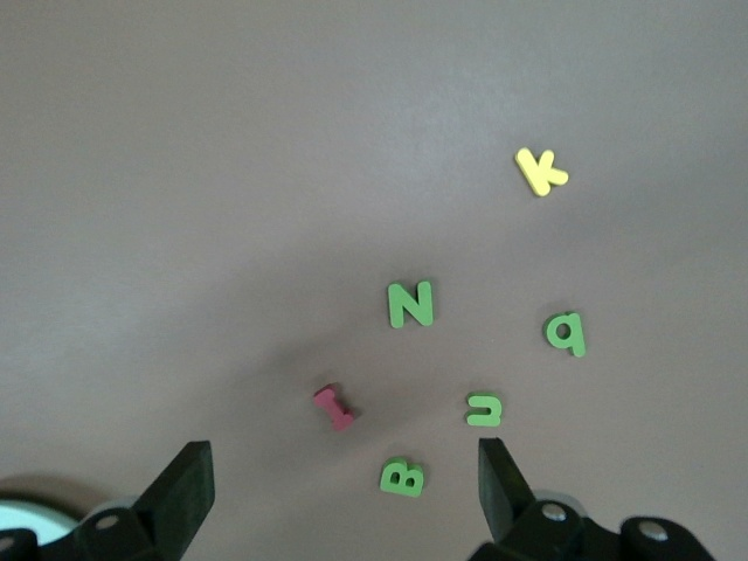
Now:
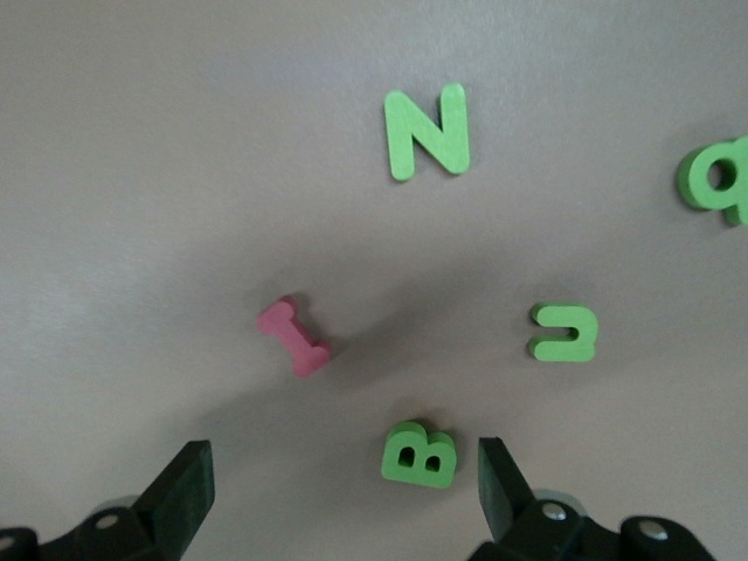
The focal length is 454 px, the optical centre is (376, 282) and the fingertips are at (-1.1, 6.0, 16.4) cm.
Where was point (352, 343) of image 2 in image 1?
[366, 411]
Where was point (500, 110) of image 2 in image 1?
[449, 294]
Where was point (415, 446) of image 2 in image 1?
[400, 472]
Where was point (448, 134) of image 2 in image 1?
[421, 306]
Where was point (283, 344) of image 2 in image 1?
[326, 411]
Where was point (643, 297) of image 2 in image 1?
[526, 391]
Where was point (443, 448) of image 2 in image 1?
[416, 473]
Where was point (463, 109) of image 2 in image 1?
[429, 293]
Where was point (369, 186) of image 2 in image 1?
[378, 329]
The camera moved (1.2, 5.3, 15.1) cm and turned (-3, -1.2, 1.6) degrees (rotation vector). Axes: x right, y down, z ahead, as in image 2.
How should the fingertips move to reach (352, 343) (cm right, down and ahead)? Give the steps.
Same point in image 1: (366, 411)
Lens distortion: small
With the camera's turn undone = (366, 411) rotated by (3, 1.2, -1.6) degrees = (379, 386)
Disparity in y = 386 - 343 = 43 px
Pixels from centre = 386 - 282 = 104 px
Depth = (focal length * move down - pixels from centre * move ahead) / disparity = (454 * 5.3 - 104 * 15.1) / 43 = (2406.2 - 1570.4) / 43 = 835.8 / 43 = 19.4 cm
Right of the camera = (x - centre x) * depth / focal length = (352 - 376) * 19.4 / 454 = -1.0 cm
Down from the camera = (y - centre y) * depth / focal length = (343 - 282) * 19.4 / 454 = 2.6 cm
From the fingertips = (right, down, depth) - fingertips = (-1.0, 2.6, 19.4) - (-1.1, 6.0, 16.4) = (0.1, -3.4, 3.0) cm
Would the fingertips close on that exact spot? no
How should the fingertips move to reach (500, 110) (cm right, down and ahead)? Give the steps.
Same point in image 1: (449, 294)
Lens distortion: small
With the camera's turn undone = (449, 294) rotated by (3, 1.2, -1.6) degrees = (459, 268)
Disparity in y = 268 - 110 = 158 px
Pixels from centre = 268 - 282 = -14 px
Depth = (focal length * move down - pixels from centre * move ahead) / disparity = (454 * 5.3 - (-14) * 15.1) / 158 = (2406.2 - (-211.4)) / 158 = 2617.6 / 158 = 16.6 cm
Right of the camera = (x - centre x) * depth / focal length = (500 - 376) * 16.6 / 454 = 4.5 cm
Down from the camera = (y - centre y) * depth / focal length = (110 - 282) * 16.6 / 454 = -6.3 cm
From the fingertips = (right, down, depth) - fingertips = (4.5, -6.3, 16.6) - (-1.1, 6.0, 16.4) = (5.6, -12.3, 0.2) cm
Would the fingertips close on that exact spot? no
